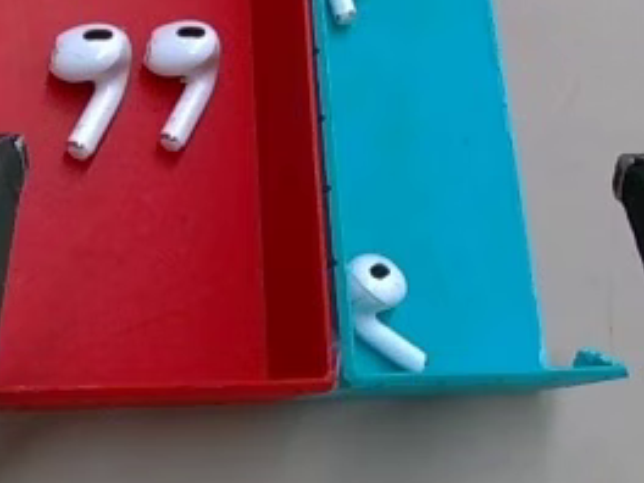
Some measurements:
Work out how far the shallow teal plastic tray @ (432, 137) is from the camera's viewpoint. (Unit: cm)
25.9 centimetres from the camera.
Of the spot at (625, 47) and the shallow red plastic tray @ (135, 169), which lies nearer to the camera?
Pretty sure it's the shallow red plastic tray @ (135, 169).
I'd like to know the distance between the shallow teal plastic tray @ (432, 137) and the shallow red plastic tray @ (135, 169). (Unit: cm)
approx 8.3 centimetres
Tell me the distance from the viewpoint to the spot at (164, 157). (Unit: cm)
Close to 22.4 centimetres.
